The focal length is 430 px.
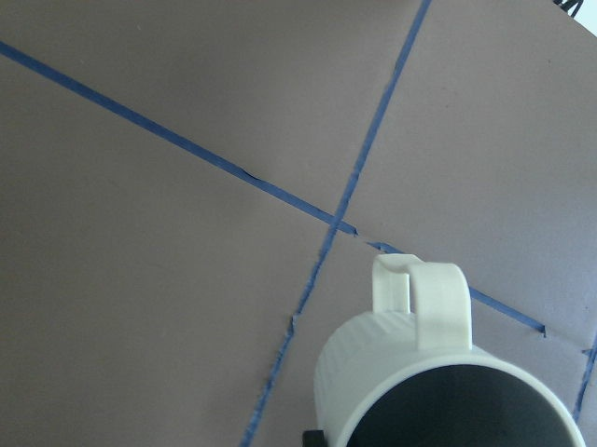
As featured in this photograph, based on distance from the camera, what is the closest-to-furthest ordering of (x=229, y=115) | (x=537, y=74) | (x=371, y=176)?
(x=229, y=115), (x=371, y=176), (x=537, y=74)

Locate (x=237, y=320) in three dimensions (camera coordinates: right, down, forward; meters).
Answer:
(-0.060, 0.092, 0.420)

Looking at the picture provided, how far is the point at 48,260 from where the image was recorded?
0.373 metres

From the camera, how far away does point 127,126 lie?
1.309 feet

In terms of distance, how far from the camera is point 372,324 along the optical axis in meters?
0.203

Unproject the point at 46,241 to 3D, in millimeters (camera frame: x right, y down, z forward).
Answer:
(-218, 14, 373)

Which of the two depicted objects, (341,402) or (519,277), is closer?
(341,402)

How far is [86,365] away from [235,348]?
0.131 metres

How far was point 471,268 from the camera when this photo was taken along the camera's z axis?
0.506 m

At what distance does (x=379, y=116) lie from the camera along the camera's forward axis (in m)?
0.479

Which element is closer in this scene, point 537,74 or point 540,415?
point 540,415

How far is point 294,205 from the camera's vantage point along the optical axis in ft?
1.457

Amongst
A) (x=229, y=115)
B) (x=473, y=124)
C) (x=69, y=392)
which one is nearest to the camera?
(x=69, y=392)

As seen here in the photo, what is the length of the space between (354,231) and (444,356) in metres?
0.314

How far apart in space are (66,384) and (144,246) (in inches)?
5.25

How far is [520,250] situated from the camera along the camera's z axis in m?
0.529

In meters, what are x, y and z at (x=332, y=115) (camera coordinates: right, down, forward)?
(0.036, -0.118, 0.462)

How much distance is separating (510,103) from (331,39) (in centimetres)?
24.3

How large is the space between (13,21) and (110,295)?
0.254 meters

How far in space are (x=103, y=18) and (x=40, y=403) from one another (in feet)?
1.134

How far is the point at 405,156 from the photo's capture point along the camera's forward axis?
0.487m

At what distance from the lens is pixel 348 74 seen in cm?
47.1

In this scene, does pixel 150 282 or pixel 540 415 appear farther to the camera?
pixel 150 282
